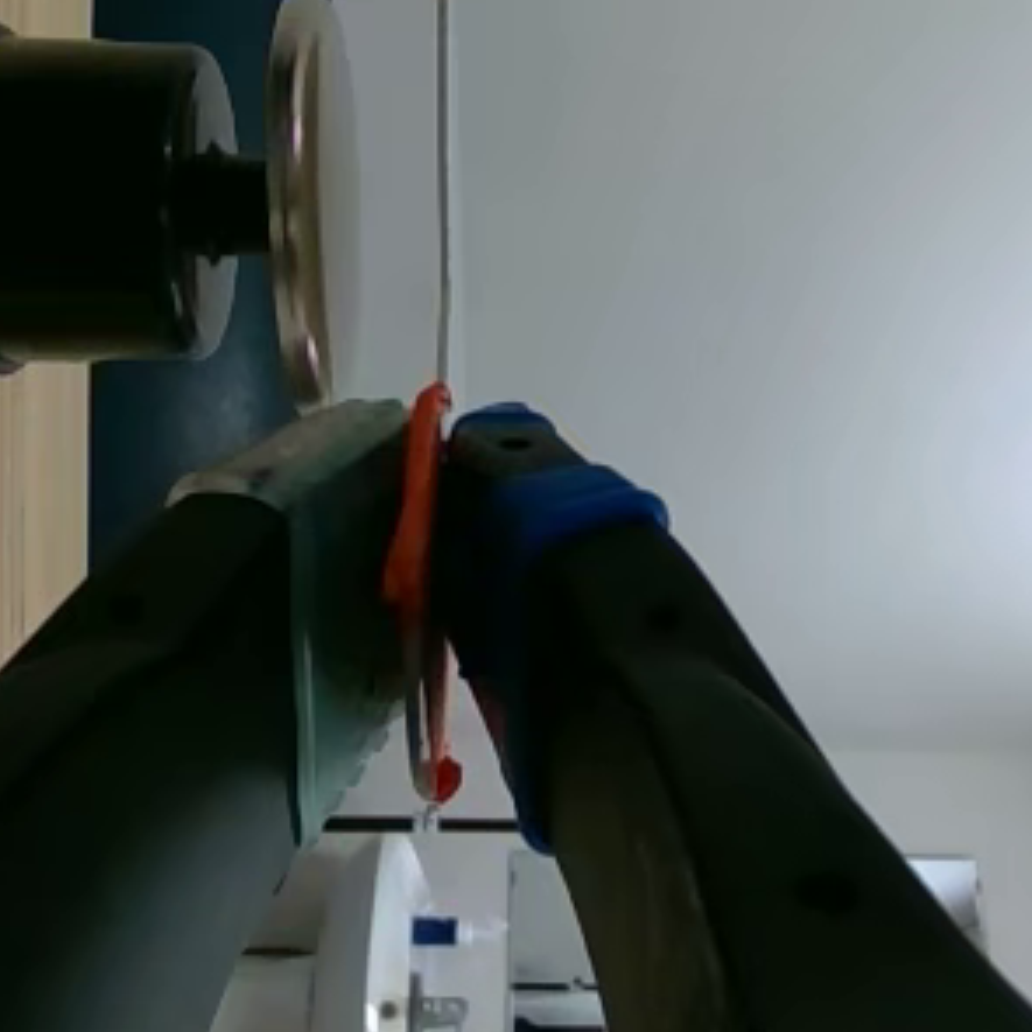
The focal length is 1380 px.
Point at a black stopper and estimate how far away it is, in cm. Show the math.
Position in the image: (96, 197)
Edge pixels: (99, 43), (99, 358)
Size in the image = 358 - 43 = 315 px
Physical size ≈ 3.4 cm
Depth = focal length · physical size / size in the image = 1380 · 3.4 / 315 = 14.9 cm
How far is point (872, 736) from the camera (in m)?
2.438
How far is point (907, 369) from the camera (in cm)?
150.0
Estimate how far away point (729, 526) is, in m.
1.811
